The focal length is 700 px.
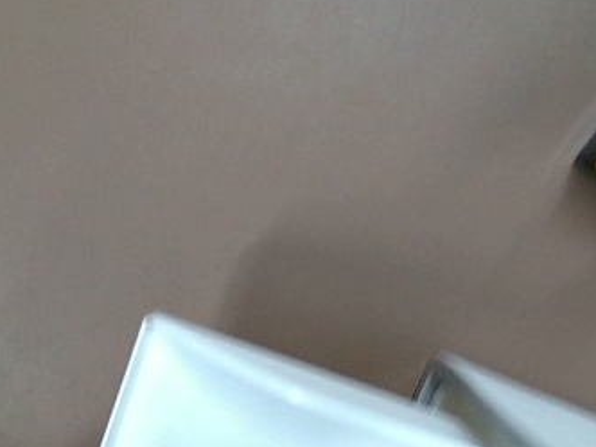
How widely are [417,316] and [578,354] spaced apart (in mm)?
102

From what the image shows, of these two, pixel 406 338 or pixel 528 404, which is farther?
pixel 406 338

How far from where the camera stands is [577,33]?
0.404 m

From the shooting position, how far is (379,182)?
408 millimetres

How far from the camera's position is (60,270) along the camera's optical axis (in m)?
0.407

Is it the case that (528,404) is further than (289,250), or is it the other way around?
(289,250)

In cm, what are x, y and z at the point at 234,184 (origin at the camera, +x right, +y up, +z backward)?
(-3.7, 2.2, -40.6)

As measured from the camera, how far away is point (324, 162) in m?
0.406

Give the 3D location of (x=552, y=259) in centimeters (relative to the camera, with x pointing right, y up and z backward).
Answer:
(15.0, -2.2, -41.3)

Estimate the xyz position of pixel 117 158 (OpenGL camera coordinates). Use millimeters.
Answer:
(-104, 37, -403)

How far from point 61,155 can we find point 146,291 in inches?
3.64

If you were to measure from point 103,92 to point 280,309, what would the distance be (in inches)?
6.37

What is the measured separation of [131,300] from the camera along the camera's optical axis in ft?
1.342

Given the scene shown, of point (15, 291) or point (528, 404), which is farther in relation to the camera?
point (15, 291)

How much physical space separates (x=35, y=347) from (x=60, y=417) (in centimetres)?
4.6

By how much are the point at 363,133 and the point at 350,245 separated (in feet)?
0.212

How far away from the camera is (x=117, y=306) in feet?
1.342

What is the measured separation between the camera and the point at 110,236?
0.406 metres

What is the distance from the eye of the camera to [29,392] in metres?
0.411

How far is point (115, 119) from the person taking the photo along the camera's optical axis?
1.318ft
